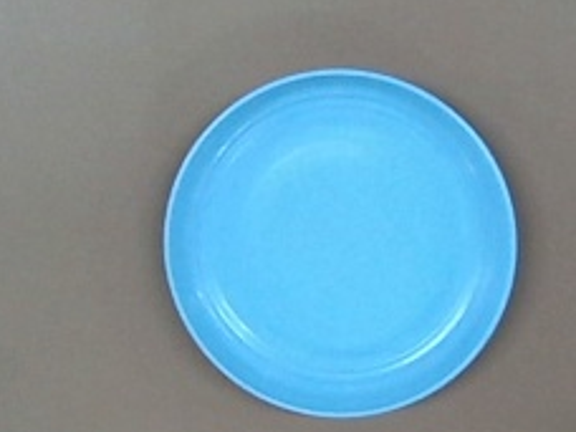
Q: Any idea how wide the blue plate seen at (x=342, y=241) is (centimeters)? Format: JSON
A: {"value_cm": 20.3}
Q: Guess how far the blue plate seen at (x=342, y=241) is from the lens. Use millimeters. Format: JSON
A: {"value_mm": 575}
